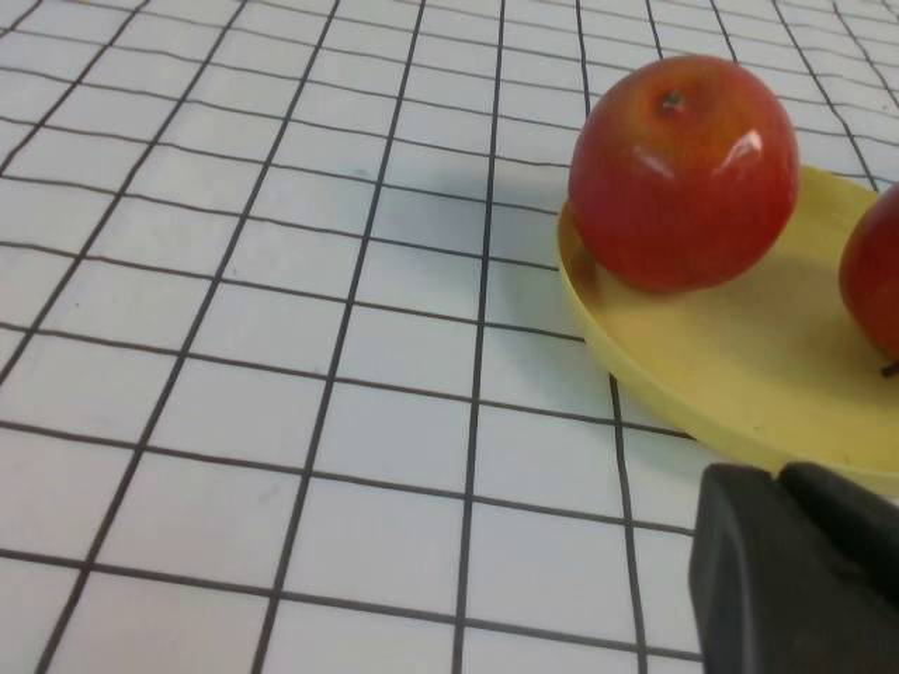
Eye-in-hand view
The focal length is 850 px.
if the fingers only open to 3.9 cm, is the apple at (684, 153) narrow enough for them?
A) No
B) Yes
Answer: A
Looking from the yellow plate at (731, 368) in the image, is the apple at (684, 153) up or down?
A) down
B) up
Answer: B
Which way does the yellow plate at (731, 368) need to move, left or right, to be horizontally centred in the photo?
A) right
B) left
Answer: B
camera fixed. does the apple at (684, 153) move left or right to get centred horizontally?
A) left
B) right
Answer: A
